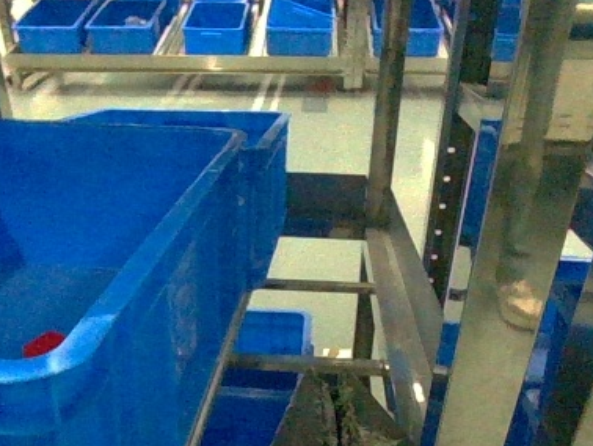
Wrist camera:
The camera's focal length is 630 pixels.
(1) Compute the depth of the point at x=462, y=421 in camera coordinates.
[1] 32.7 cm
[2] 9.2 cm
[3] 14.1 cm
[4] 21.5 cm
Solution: [1]
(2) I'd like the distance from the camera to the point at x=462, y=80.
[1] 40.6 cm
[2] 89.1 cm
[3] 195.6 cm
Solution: [2]
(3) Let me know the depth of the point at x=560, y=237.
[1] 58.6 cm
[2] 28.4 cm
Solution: [2]
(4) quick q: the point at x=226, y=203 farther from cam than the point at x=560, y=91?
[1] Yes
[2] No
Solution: [1]
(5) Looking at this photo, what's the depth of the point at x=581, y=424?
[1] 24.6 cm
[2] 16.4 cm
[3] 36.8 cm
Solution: [3]
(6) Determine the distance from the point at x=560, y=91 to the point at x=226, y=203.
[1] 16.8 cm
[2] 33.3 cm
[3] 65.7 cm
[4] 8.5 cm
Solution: [2]
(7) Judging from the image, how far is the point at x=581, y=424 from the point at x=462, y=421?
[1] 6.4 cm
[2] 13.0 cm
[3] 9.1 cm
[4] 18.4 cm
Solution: [3]
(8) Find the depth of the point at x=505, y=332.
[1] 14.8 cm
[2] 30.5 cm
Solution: [2]
